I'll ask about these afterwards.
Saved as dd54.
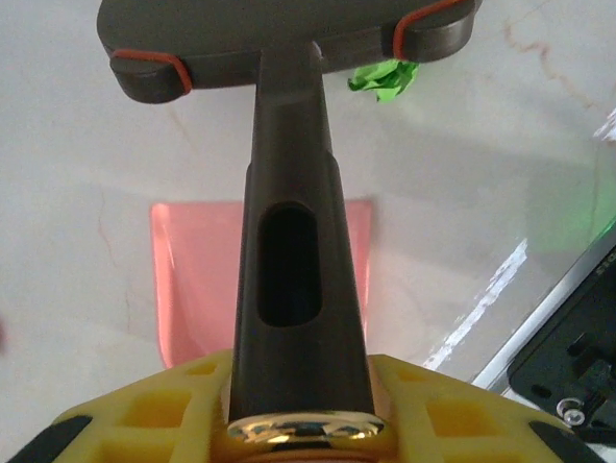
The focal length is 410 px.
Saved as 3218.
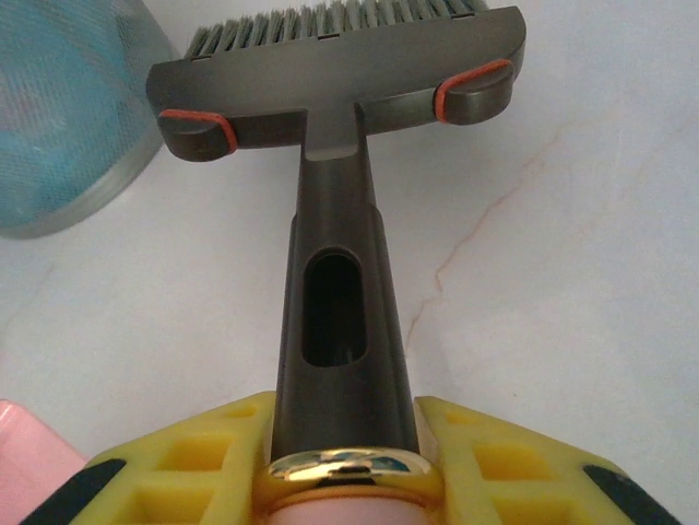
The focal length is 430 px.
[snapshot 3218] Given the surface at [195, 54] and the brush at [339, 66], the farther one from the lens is the surface at [195, 54].
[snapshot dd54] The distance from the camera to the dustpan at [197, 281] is 28 cm.
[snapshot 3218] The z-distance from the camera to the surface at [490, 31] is 15 cm.
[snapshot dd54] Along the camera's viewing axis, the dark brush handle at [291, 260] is 9 cm out.
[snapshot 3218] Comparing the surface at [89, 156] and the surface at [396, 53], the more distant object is the surface at [89, 156].
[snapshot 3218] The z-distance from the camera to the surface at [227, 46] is 18 cm.
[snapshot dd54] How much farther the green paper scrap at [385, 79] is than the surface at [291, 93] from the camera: 8 cm.
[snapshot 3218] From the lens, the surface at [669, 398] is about 16 cm away.
